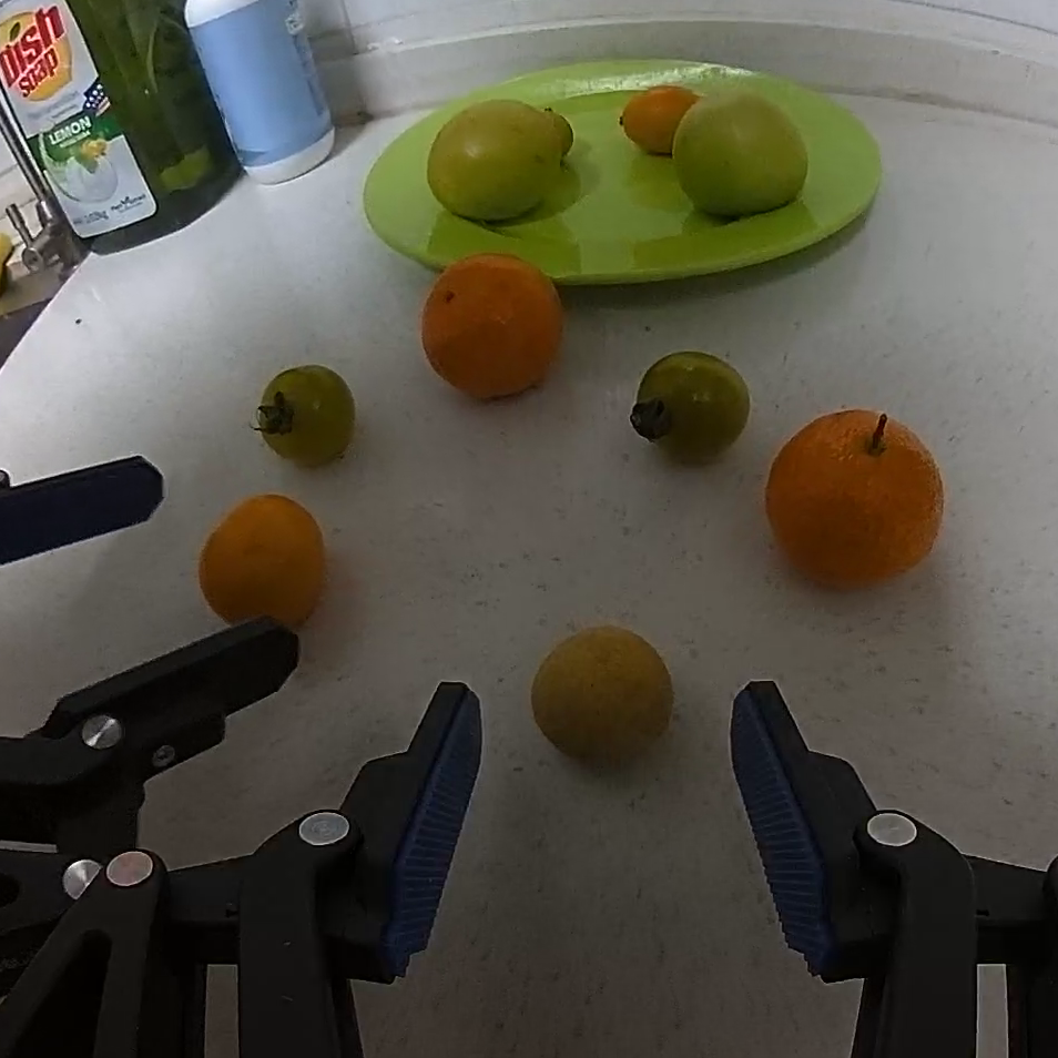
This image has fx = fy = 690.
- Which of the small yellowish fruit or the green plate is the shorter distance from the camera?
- The small yellowish fruit
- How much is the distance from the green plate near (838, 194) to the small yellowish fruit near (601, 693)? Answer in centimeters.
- 20.2 cm
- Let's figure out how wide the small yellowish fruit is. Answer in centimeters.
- 2.7 cm
